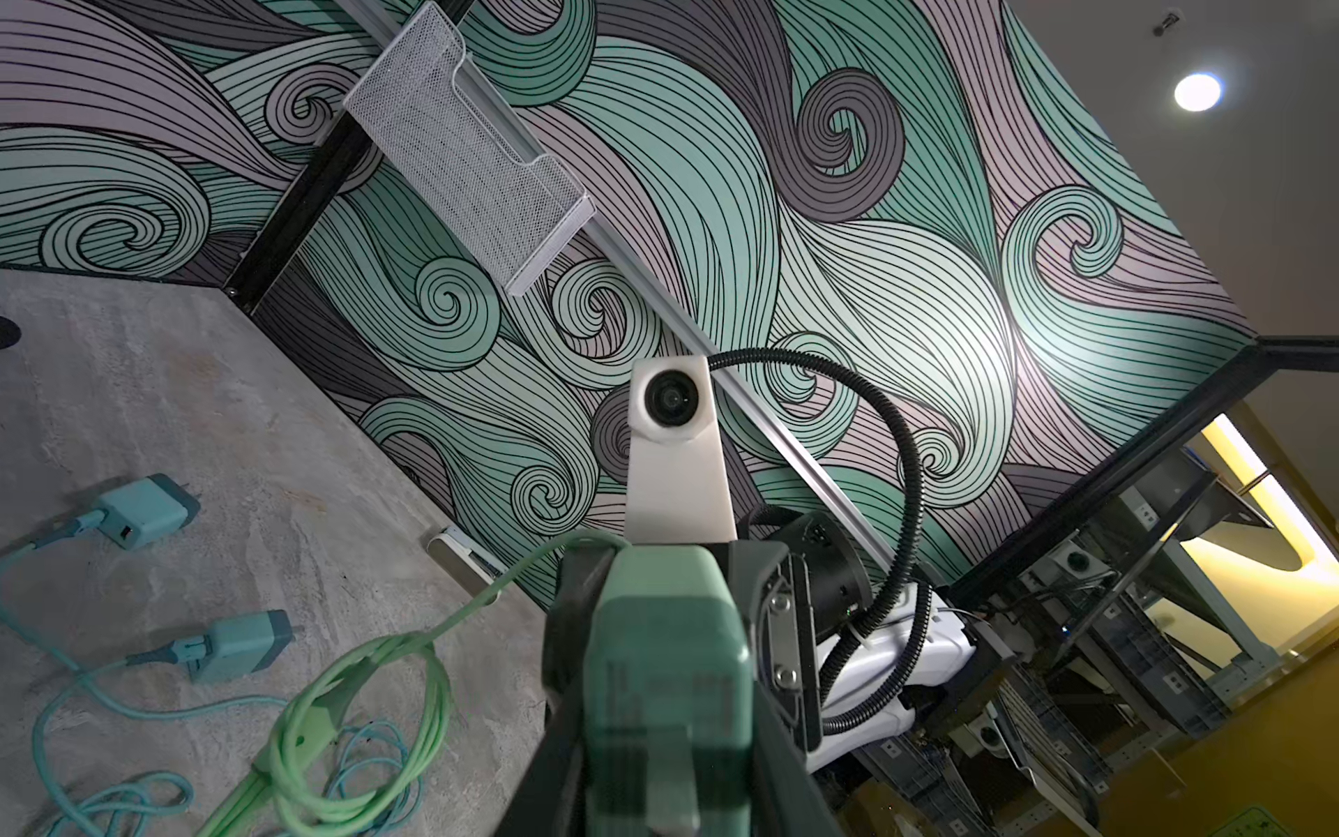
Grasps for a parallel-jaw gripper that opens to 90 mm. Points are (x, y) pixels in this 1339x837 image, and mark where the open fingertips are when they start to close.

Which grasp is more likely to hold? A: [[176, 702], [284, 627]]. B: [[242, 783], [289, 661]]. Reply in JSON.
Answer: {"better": "A", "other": "slips"}

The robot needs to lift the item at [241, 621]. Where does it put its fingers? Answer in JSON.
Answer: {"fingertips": [[134, 643], [278, 672]]}

